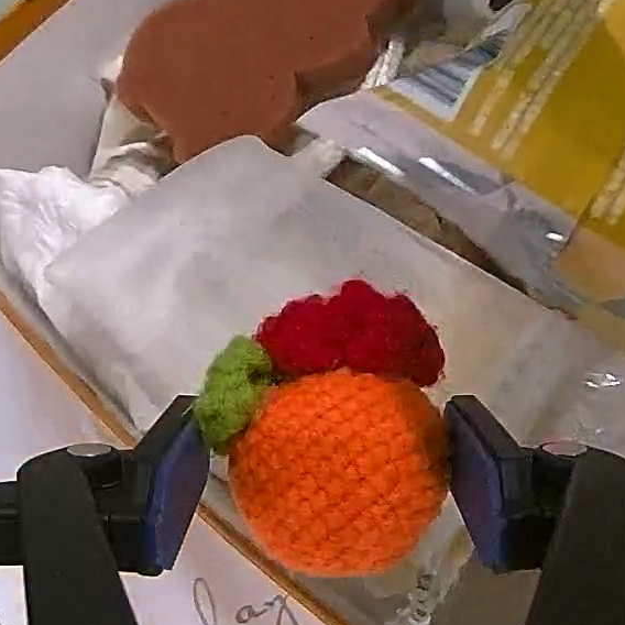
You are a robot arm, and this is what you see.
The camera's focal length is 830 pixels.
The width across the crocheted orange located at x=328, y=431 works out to 3.9 centimeters.
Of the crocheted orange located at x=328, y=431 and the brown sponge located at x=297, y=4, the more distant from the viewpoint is the brown sponge.
